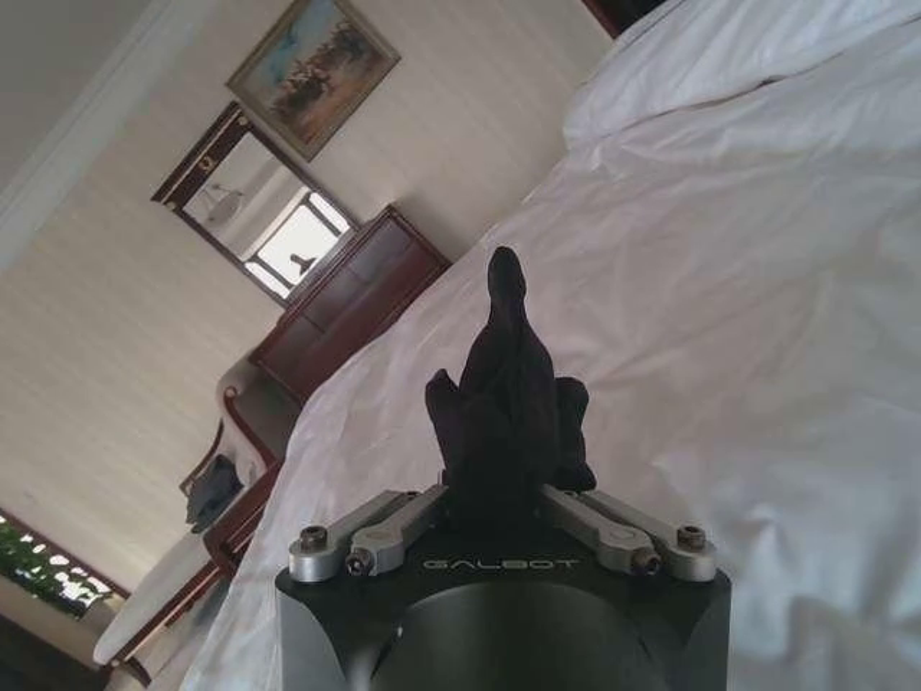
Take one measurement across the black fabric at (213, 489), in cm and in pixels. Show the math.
Real size ≈ 41.1 cm
Opposite edges: (186, 520), (233, 468)
Size in the image = √((233 − 186)² + (520 − 468)²) = 70 px
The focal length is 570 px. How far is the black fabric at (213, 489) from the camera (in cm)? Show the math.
Depth = focal length × real size / size in the image = 570 × 41.1 / 70 = 334.7 cm
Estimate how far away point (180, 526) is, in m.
3.840
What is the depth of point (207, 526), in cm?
319.1
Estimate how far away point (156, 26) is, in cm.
303.9
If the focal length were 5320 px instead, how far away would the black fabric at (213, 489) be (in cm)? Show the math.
Depth = focal length × real size / size in the image = 5320 × 41.1 / 70 = 3123.6 cm
